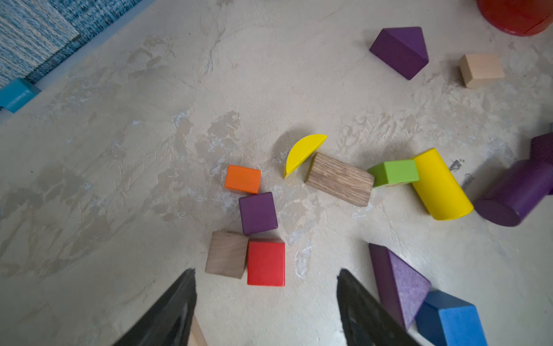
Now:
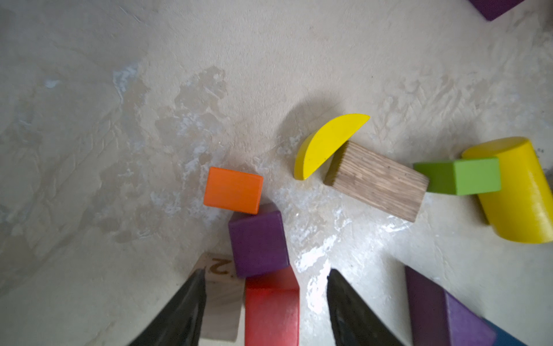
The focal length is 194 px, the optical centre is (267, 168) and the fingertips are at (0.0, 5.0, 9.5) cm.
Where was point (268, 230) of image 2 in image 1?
[264, 202]
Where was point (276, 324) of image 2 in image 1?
[269, 264]
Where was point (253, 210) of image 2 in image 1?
[254, 190]
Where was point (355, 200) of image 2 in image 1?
[327, 194]
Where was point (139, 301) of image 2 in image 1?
[174, 264]
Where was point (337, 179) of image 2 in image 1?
[310, 176]
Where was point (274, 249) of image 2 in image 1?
[268, 216]
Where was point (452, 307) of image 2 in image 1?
[396, 263]
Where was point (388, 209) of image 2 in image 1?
[347, 197]
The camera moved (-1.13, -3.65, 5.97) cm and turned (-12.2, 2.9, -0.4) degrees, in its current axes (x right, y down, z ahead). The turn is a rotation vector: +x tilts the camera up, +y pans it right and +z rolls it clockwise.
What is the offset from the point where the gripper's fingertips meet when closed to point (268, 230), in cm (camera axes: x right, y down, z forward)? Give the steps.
Match in image 1: (264, 202)
Lens distortion: small
With the camera's turn undone = (264, 202) rotated by (12.2, -2.9, 0.4) degrees = (254, 160)
Shift in y = 160 - 230 = -70 px
Pixels from centre = 160 - 168 = -8 px
Depth = (focal length * move down - pixels from centre * move ahead) / shift = (194 * (-3.65) - (-8) * 5.97) / (-70) = (-708.1 - (-47.76)) / (-70) = -660.34 / (-70) = 9.4 cm
Right of the camera = (x - centre x) * depth / focal length = (268 - 267) * 9.4 / 194 = 0.0 cm
Down from the camera = (y - centre y) * depth / focal length = (230 - 168) * 9.4 / 194 = 3.0 cm
From the fingertips = (right, down, depth) - fingertips = (0.0, 3.0, 9.4) - (0.0, 5.0, 9.5) = (0.0, -2.0, -0.1) cm
Would the fingertips close on that exact spot? no
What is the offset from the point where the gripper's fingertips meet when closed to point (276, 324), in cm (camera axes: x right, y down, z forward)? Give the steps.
Match in image 1: (269, 264)
Lens distortion: small
With the camera's turn undone = (269, 264) rotated by (12.2, -2.9, 0.4) degrees = (259, 217)
Shift in y = 217 - 324 = -107 px
Pixels from centre = 217 - 168 = 49 px
Depth = (focal length * move down - pixels from centre * move ahead) / shift = (194 * (-3.65) - 49 * 5.97) / (-107) = (-708.1 - 292.53) / (-107) = -1000.63 / (-107) = 9.4 cm
Right of the camera ≈ 0.5 cm
Down from the camera ≈ 7.1 cm
From the fingertips = (right, down, depth) - fingertips = (0.5, 7.1, 9.4) - (0.0, 5.0, 9.5) = (0.5, 2.1, -0.1) cm
Would the fingertips close on that exact spot? maybe
